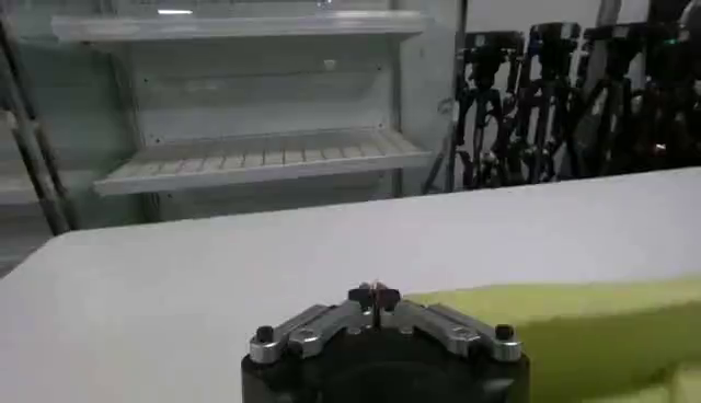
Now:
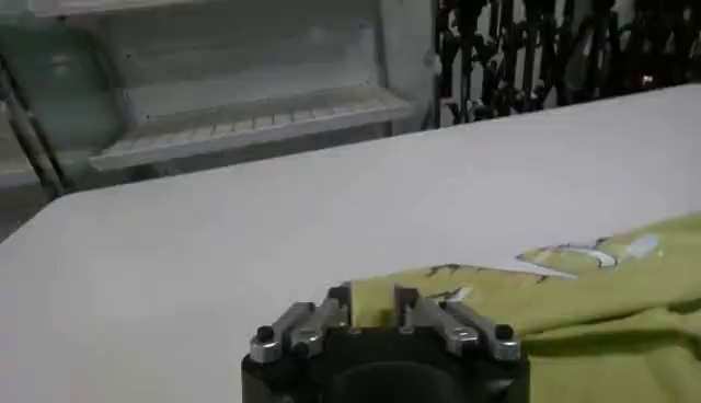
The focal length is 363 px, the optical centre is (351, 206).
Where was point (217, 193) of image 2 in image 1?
[225, 247]
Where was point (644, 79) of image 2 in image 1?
[657, 147]
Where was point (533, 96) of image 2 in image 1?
[545, 152]
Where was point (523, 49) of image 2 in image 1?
[537, 107]
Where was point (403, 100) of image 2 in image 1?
[416, 147]
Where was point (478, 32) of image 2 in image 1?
[494, 87]
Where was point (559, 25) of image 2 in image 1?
[572, 85]
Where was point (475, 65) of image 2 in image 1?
[490, 118]
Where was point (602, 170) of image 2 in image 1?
[638, 262]
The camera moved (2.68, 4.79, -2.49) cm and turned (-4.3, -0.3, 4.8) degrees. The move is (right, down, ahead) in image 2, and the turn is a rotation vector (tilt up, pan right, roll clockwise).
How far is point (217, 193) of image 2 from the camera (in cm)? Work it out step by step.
In image 1: (225, 247)
Lens distortion: small
Corrected for the turn = (225, 247) rotated by (4.3, 0.3, -4.8) degrees = (231, 230)
Parallax in y = 230 − 193 = 37 px
Pixels from centre = 230 − 206 = 24 px
Depth = (focal length × move down − pixels from centre × move ahead) ÷ parallax = (363 × 4.79 − 24 × (-2.49)) ÷ 37 = (1738.77 − (-59.76)) ÷ 37 = 1798.53 ÷ 37 = 48.6 cm
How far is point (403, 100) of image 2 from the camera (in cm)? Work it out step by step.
In image 1: (416, 147)
Lens distortion: small
Corrected for the turn = (416, 147) rotated by (4.3, 0.3, -4.8) degrees = (413, 113)
Parallax in y = 113 − 100 = 13 px
Pixels from centre = 113 − 206 = -93 px
Depth = (focal length × move down − pixels from centre × move ahead) ÷ parallax = (363 × 4.79 − (-93) × (-2.49)) ÷ 13 = (1738.77 − 231.57) ÷ 13 = 1507.2 ÷ 13 = 115.9 cm
